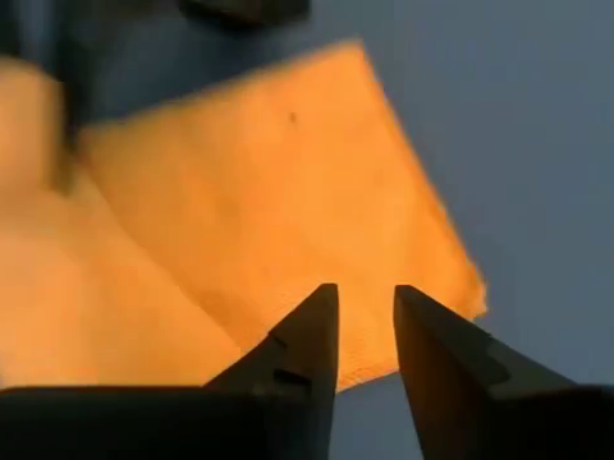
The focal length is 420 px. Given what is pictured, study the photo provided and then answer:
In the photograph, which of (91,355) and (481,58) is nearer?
(91,355)

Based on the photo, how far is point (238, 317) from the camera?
185 millimetres

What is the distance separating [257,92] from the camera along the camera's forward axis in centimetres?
20.9

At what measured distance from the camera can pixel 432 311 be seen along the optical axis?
0.087 m

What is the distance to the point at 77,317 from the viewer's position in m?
0.182

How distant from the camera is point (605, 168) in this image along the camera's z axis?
0.223m

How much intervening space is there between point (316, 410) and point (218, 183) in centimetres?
14.4

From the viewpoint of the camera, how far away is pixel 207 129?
20.2 centimetres

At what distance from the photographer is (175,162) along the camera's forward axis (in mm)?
197

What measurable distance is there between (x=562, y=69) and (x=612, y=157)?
5.9 centimetres

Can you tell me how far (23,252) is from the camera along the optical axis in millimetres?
187

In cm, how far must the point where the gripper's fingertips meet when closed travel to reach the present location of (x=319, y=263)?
8.4

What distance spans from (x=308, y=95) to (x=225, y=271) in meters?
0.097

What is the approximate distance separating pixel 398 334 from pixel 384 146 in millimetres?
127

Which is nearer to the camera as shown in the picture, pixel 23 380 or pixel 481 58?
pixel 23 380

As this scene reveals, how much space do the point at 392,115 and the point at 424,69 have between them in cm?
3.7

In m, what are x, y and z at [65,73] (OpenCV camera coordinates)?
(-0.096, -0.062, 0.169)

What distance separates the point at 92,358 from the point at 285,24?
0.572 ft

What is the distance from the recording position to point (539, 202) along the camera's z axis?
0.215m

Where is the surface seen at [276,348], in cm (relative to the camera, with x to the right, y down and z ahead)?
(-0.5, 2.0, 7.0)

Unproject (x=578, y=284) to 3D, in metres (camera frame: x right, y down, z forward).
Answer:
(0.140, 0.028, 0.207)

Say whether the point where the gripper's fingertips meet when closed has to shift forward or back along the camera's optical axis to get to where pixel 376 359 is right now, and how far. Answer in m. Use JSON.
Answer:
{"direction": "forward", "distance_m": 0.075}

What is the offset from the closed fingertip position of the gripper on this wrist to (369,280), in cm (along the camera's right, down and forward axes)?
(1.3, 0.4, 8.3)

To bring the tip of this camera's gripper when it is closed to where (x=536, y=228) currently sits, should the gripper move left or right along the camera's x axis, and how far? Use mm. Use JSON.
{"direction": "right", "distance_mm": 104}
